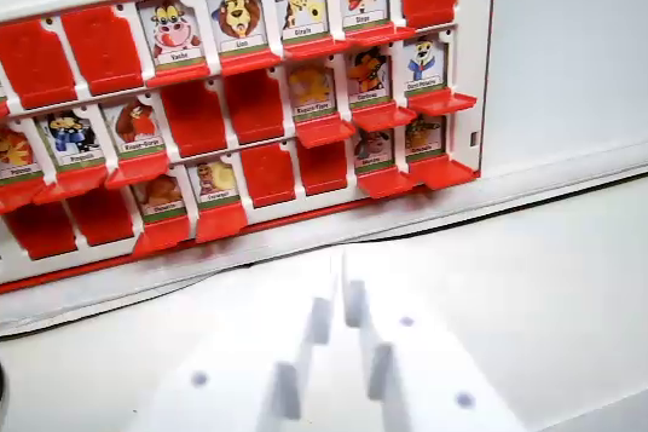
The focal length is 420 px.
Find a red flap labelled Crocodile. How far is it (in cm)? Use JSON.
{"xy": [100, 38], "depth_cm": 19.5}
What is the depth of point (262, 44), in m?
0.21
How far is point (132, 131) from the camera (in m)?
0.22
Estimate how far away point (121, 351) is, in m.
0.25
